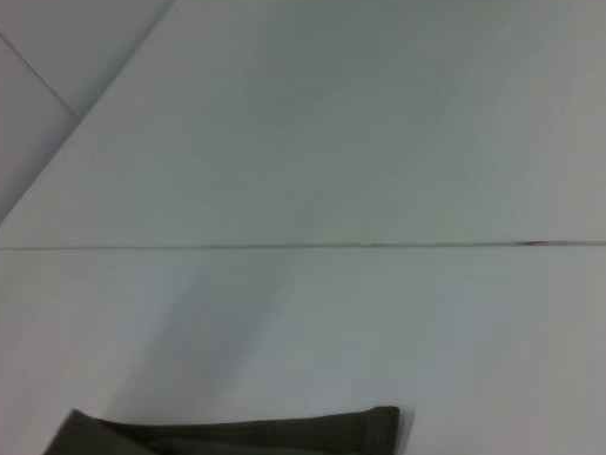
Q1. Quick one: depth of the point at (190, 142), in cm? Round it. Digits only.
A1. 78

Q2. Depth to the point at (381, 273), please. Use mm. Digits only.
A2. 490

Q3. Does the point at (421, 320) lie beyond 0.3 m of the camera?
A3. yep

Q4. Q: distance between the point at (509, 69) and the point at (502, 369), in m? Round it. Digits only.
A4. 0.28

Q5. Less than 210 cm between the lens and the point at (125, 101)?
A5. yep

